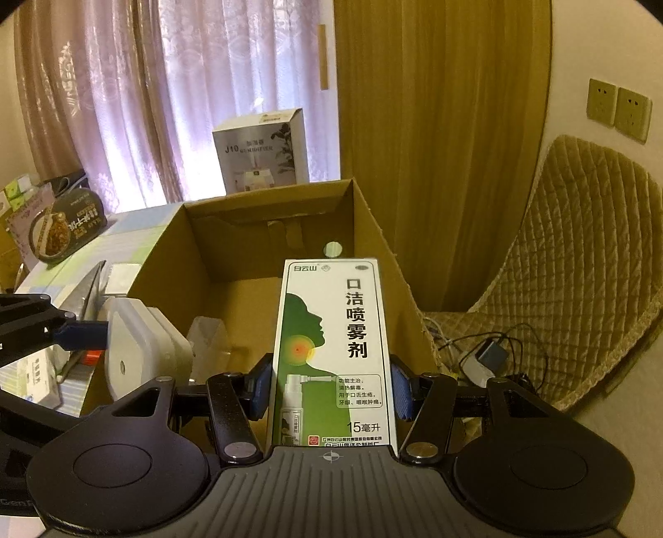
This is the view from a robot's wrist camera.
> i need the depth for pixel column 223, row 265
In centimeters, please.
40.4
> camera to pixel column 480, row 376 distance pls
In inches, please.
23.3
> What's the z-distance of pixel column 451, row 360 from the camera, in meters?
0.658
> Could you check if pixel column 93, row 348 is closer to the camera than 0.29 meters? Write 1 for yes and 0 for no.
1
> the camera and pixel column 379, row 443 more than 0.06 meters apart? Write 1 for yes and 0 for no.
1
